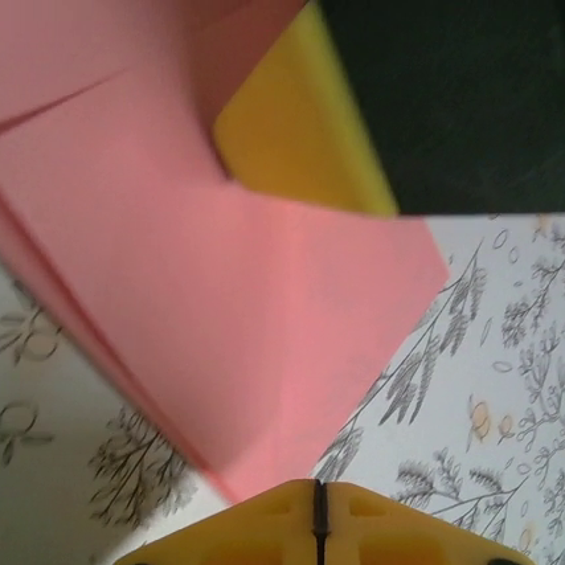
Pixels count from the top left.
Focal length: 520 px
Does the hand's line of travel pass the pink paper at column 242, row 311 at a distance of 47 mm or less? yes
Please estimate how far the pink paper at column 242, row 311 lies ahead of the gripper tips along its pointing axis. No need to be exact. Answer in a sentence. Depth-wise, along the approach, the pink paper at column 242, row 311 lies in front of the fingers by 35 mm.
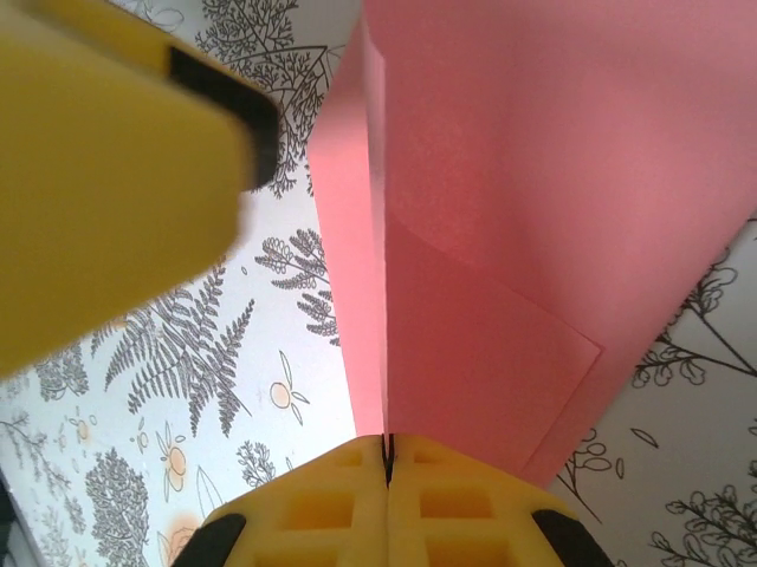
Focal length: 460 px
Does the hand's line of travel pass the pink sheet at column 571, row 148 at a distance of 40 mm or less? no
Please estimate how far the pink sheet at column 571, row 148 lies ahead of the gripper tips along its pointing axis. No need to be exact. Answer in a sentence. Depth-wise, along the approach, the pink sheet at column 571, row 148 lies in front of the fingers by 22 mm.
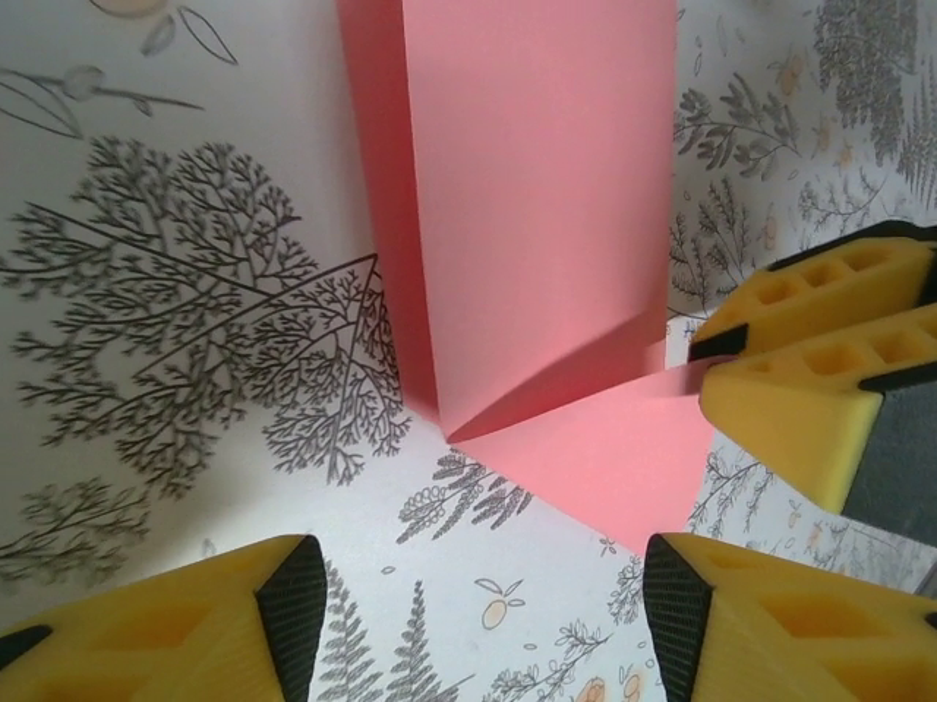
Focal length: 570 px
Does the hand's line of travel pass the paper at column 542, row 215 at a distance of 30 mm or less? no
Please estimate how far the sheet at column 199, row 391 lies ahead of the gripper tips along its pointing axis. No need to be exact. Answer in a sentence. Depth-wise, along the approach, the sheet at column 199, row 391 lies in front of the fingers by 17 mm.
